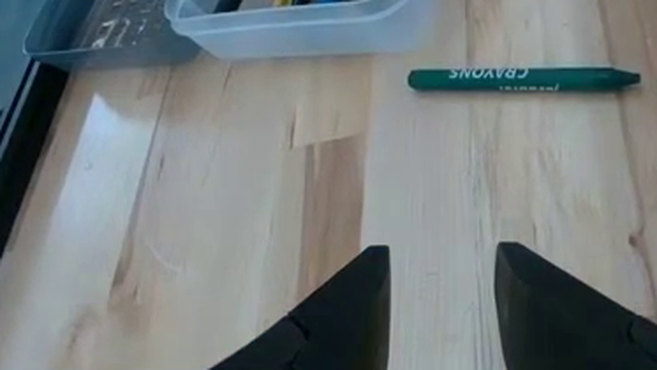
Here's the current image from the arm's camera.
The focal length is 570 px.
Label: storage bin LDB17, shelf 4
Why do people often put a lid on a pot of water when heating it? A lid keeps the heat in so the water boils faster.
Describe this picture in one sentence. A dark green crayon lies on a light wooden surface near some plastic containers, with two black gripper fingers at the bottom edge.
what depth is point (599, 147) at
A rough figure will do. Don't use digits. One hundred eighty-five millimetres
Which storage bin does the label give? LDB17
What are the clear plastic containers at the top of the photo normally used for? Holding small items
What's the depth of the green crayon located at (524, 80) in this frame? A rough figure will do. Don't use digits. Two hundred six millimetres
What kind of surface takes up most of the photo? Light wooden planks
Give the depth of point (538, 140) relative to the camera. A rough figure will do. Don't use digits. One hundred ninety-eight millimetres
